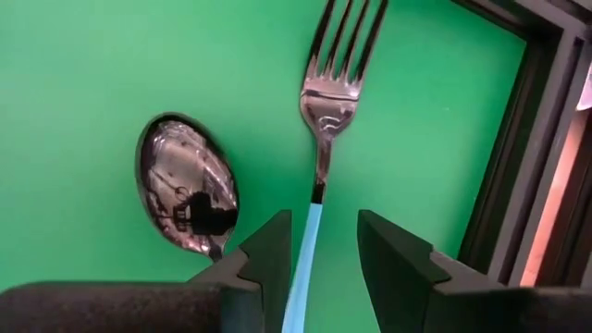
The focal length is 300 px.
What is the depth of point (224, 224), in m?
0.11
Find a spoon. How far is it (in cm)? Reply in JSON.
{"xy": [185, 185], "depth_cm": 10.5}
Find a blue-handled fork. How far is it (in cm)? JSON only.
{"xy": [328, 102], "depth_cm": 12.6}
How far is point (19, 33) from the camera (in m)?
0.10
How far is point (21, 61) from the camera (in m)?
0.10
